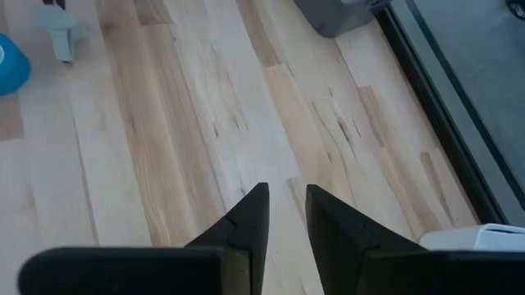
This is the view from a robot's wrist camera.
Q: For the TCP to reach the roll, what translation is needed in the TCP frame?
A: Left: 253 mm / up: 37 mm / forward: 175 mm.
